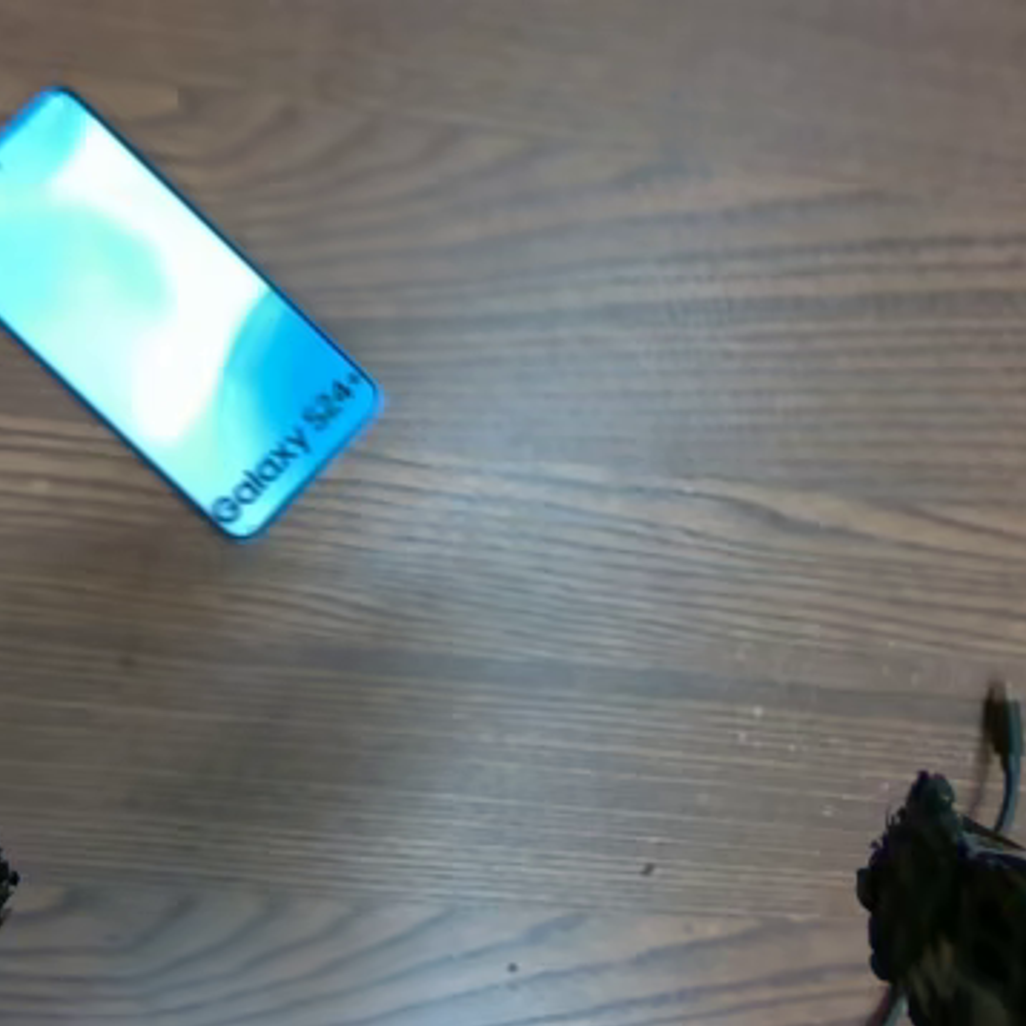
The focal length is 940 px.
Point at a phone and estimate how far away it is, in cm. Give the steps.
Pixel: (61, 230)
Edge pixels: (72, 391), (220, 235)
Span in the image = √((220 - 72)² + (391 - 235)²) = 215 px
True span ≈ 7.3 cm
Distance = focal length × true span / span in the image = 940 × 7.3 / 215 = 31.9 cm
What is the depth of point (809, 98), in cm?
35.2
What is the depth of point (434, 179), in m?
0.336
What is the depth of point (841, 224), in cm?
35.3
